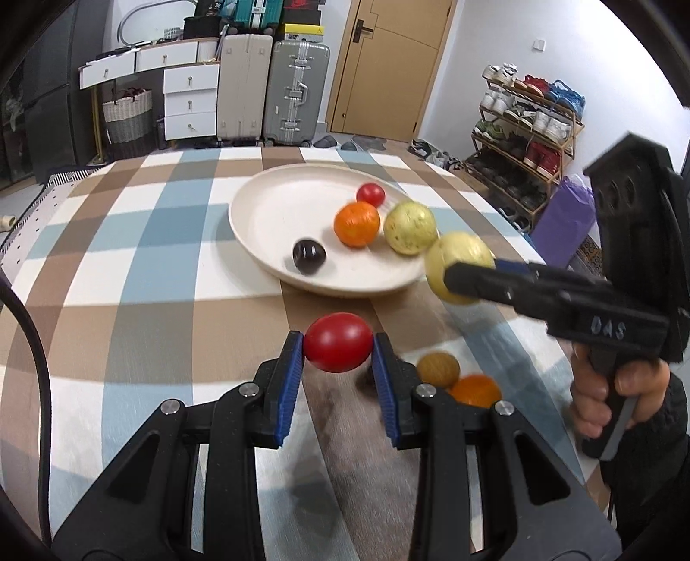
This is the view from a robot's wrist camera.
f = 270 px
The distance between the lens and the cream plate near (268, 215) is 10 in.
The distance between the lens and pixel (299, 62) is 46 in.
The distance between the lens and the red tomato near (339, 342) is 4 in.
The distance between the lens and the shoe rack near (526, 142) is 45 in.
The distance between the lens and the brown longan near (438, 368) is 6 in.
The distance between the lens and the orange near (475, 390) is 5 in.
